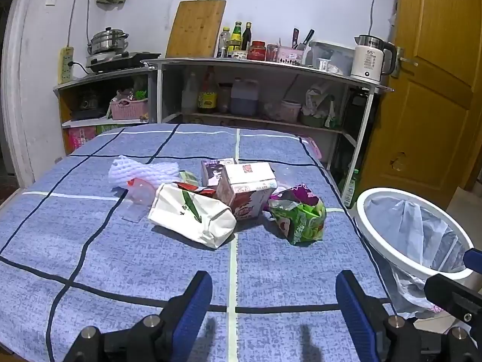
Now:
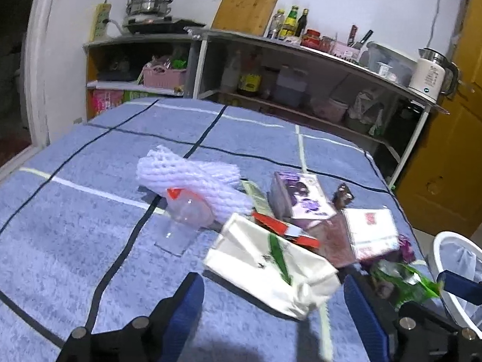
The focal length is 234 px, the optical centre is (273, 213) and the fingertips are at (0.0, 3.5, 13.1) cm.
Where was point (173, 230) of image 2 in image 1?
[134, 209]
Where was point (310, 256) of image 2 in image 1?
[209, 200]
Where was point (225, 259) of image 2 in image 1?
[160, 212]
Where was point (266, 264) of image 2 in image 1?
[185, 211]
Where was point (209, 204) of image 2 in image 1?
[153, 186]
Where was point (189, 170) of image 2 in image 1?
[139, 166]
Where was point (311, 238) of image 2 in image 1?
[210, 190]
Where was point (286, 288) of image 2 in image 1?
[198, 225]
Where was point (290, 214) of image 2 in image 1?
[207, 184]
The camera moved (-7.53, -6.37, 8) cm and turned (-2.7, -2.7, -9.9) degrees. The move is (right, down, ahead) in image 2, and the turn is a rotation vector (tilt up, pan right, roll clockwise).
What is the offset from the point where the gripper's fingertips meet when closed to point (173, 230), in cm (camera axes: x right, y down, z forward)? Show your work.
Match in image 1: (134, 209)
Lens distortion: too large to triangulate
Estimated depth ≈ 19.7 cm
Right of the camera ≈ -8.9 cm
Down from the camera ≈ 1.5 cm
From the fingertips = (right, down, depth) - fingertips = (-8.9, 1.5, 19.7) - (0.0, 3.5, 13.1) = (-8.9, -2.0, 6.6) cm
Between the fingers? no
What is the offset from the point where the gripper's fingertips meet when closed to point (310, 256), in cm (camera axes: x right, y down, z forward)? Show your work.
Match in image 1: (209, 200)
Lens distortion: small
With the camera's turn undone = (209, 200) rotated by (2.7, 2.7, 9.9) degrees = (224, 179)
Parallax in x = 224 - 310 = -86 px
Pixels from centre = 224 - 273 = -49 px
Depth = (focal length × move right - pixels from centre × move ahead) / parallax = (234 × (-7.53) - (-49) × 8) / (-86) = (-1762.02 - (-392)) / (-86) = -1370.02 / (-86) = 15.9 cm
Right of the camera = (x - centre x) × depth / focal length = (310 - 273) × 15.9 / 234 = 2.5 cm
Down from the camera = (y - centre y) × depth / focal length = (256 - 213) × 15.9 / 234 = 2.9 cm
From the fingertips = (right, down, depth) - fingertips = (2.5, 2.9, 15.9) - (0.0, 3.5, 13.1) = (2.5, -0.6, 2.8) cm
Between the fingers? no
